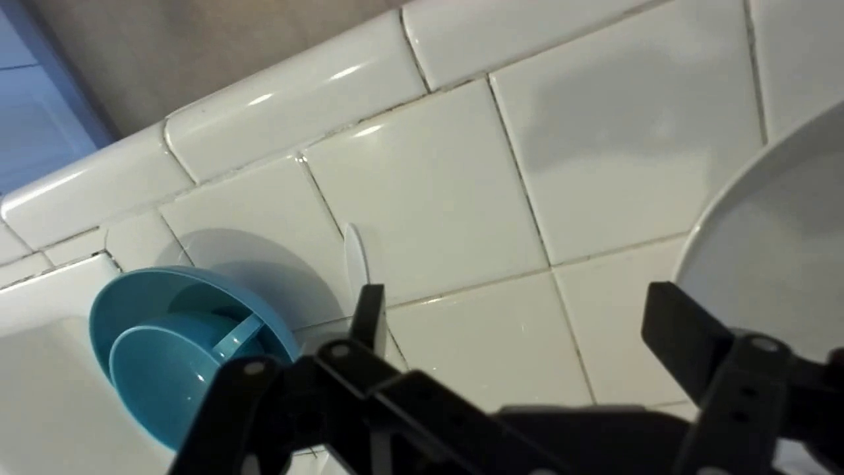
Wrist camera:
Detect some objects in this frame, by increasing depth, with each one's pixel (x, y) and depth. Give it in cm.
white plate: [766, 255]; 23.3 cm
blue bowl: [160, 336]; 32.5 cm
blue cup: [162, 369]; 33.7 cm
white sink: [60, 413]; 44.3 cm

